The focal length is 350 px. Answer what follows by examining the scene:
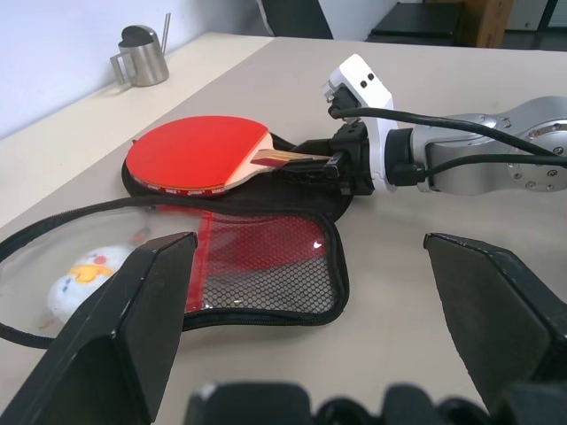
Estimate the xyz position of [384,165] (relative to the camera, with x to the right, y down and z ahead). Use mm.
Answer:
(79, -40, 282)

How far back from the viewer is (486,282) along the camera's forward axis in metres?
0.074

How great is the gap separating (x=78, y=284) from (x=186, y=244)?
0.205m

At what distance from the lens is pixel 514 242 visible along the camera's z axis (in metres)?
0.281

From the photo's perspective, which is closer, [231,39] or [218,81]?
[218,81]

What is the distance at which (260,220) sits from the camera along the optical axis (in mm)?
325

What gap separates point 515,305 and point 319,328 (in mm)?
191

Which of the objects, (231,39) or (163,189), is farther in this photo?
(231,39)

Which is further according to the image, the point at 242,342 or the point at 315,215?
the point at 315,215

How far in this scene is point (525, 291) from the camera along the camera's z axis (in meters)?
0.065

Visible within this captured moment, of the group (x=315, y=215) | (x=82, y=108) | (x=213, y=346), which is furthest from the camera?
(x=82, y=108)

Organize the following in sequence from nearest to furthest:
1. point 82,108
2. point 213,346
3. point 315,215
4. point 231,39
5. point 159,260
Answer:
point 159,260, point 213,346, point 315,215, point 82,108, point 231,39

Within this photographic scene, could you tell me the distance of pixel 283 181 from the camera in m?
0.364

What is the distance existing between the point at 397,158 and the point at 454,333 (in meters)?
0.210

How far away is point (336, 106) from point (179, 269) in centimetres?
21.4

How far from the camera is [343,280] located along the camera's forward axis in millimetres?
266

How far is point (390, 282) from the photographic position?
0.876ft

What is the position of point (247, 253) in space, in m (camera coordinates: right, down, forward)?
(-0.033, 0.033, 0.299)

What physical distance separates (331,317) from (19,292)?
0.270 m

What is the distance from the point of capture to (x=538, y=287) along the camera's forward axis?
0.217 ft

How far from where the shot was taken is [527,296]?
0.064 meters

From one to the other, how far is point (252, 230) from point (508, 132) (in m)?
0.212

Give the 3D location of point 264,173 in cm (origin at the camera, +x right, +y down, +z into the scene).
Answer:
(-2.4, -4.5, 37.6)
